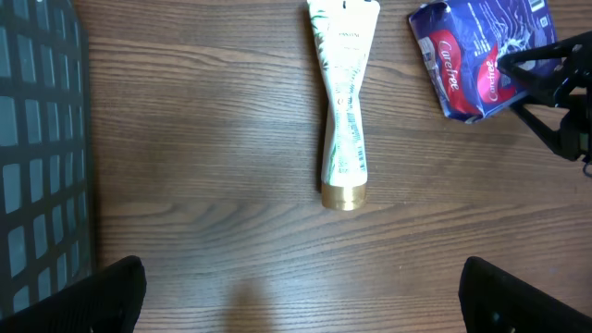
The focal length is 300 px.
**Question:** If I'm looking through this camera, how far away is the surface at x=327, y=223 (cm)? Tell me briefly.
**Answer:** About 35.0 cm.

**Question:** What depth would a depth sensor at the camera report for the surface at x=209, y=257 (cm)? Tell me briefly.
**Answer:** Close to 33.2 cm.

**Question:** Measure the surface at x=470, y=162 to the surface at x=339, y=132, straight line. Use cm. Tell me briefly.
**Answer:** Estimated: 19.6 cm.

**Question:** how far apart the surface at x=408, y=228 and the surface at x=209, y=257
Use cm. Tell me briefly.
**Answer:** 23.8 cm

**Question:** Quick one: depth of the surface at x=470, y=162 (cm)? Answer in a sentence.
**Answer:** The depth is 37.2 cm.

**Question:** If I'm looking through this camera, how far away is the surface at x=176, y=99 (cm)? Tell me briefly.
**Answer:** 30.4 cm, roughly.

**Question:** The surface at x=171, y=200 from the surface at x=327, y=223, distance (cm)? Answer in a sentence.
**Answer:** It comes to 17.4 cm.

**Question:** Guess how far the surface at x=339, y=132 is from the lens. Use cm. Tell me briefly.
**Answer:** 28.9 cm from the camera.

